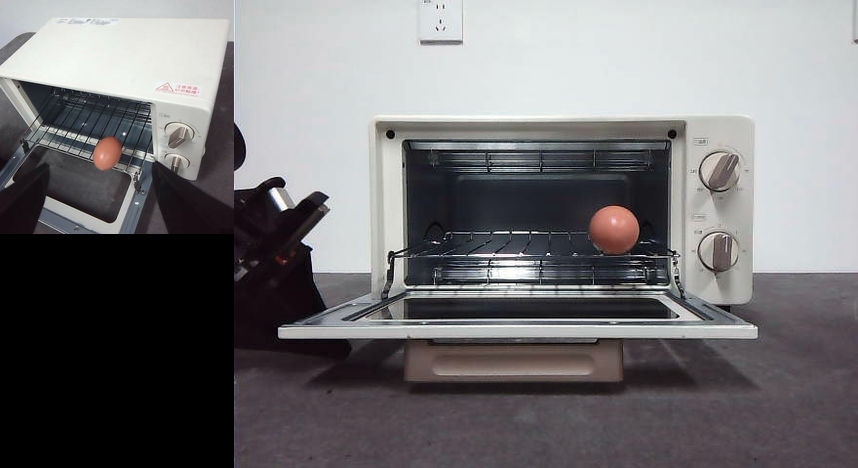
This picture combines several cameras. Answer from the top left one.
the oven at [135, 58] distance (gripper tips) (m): 0.25
